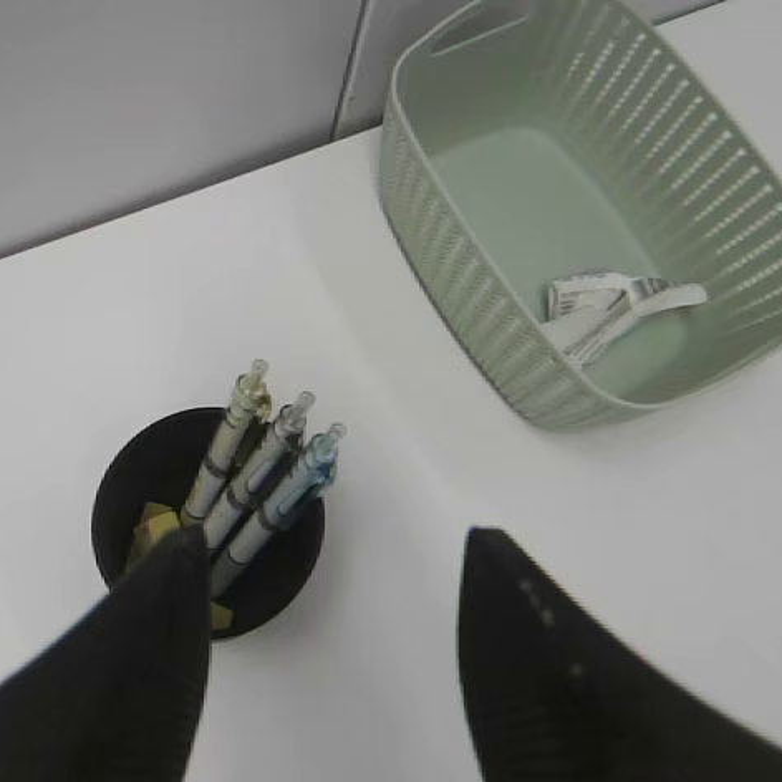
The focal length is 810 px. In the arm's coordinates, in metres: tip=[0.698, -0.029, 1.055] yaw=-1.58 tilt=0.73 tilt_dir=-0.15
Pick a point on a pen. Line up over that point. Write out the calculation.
Pen: at (310, 476)
Where the gripper would land: (248, 651)
Offset right in the picture ≈ 0.014 m
Offset up in the picture ≈ 0.055 m
Picture right, in the arm's axes = (cos(yaw), sin(yaw)) = (cos(-1.58), sin(-1.58)) = (-0.009, -1.000)
Picture up, in the arm's axes = (-sin(yaw), cos(yaw)) = (1.000, -0.009)
Move = offset right × picture right + offset up × picture up = 0.014 × (-0.009, -1.000) + 0.055 × (1.000, -0.009) = (0.055, -0.014) m
Target = tip + move = (0.698, -0.029) + (0.055, -0.014) = (0.753, -0.043) m
Distance to move = √(0.055² + (-0.014)²) = 0.057 m
Lined up before moving (within 0.02 m)? 0.057 ≥ 0.02, so no
